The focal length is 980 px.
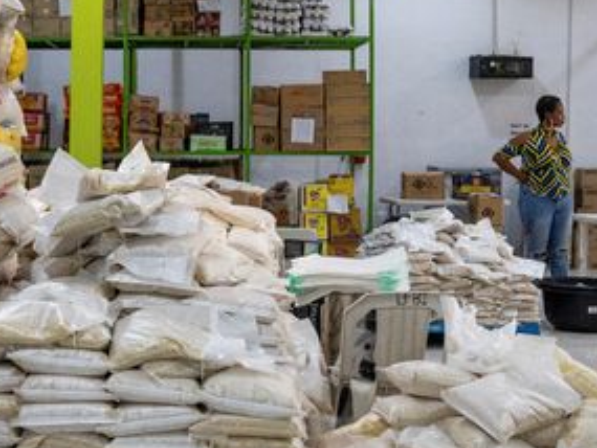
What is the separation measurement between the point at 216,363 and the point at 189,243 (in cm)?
65

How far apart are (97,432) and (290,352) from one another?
2.31 ft

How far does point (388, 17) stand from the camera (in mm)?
10424

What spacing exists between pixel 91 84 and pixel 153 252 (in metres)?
2.92

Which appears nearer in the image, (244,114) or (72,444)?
(72,444)

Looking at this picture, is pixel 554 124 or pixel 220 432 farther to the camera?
pixel 554 124

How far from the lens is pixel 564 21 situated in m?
10.6

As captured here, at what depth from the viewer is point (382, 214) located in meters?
10.4

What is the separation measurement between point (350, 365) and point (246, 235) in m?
0.78

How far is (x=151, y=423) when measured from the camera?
8.86 ft

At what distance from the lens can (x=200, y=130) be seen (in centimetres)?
809

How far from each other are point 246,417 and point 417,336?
1.80m

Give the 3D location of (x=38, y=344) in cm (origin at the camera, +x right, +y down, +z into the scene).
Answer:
(-73, 34, 270)

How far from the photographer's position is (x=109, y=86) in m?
7.74

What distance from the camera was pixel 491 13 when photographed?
1052 centimetres

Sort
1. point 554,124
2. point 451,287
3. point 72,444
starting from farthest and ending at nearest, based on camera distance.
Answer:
point 554,124
point 451,287
point 72,444

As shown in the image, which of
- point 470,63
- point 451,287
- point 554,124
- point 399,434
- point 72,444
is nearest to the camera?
point 72,444

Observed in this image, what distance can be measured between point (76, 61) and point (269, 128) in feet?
8.59

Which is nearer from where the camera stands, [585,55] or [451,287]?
[451,287]

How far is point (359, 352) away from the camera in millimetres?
4499

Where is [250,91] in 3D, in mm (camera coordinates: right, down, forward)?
(-396, -1070, 7937)

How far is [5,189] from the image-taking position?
11.0 feet

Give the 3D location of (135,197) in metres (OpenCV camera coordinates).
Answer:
(-0.53, -0.08, 3.15)
